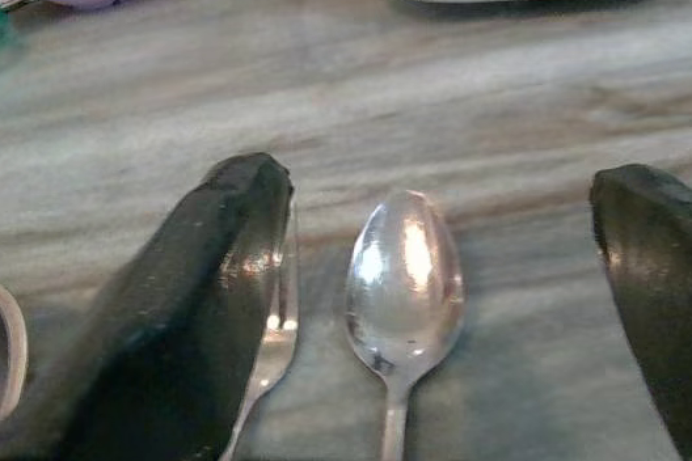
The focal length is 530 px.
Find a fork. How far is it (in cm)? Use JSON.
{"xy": [278, 345], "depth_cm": 17.5}
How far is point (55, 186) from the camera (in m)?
0.272
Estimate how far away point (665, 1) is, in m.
0.336
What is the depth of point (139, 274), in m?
0.062
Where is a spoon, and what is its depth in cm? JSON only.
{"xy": [405, 296], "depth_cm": 16.8}
